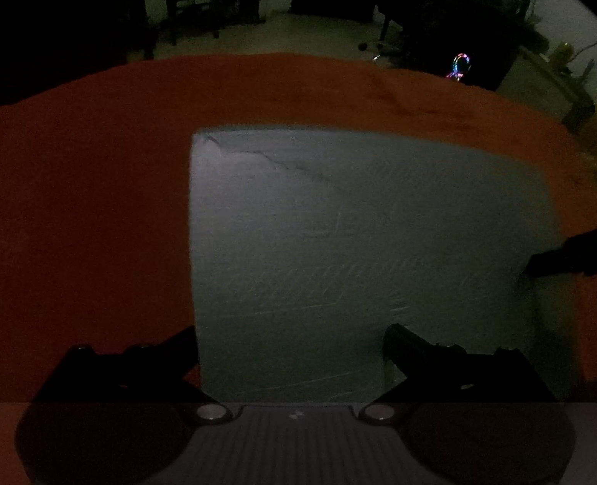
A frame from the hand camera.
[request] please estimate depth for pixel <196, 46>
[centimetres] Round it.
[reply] 160 centimetres
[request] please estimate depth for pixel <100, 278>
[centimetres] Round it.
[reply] 22 centimetres
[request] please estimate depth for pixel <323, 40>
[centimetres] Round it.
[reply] 173 centimetres
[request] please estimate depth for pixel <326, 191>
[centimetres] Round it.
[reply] 14 centimetres
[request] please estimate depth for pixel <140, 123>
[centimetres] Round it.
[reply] 33 centimetres
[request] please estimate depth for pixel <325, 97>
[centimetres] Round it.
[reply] 39 centimetres
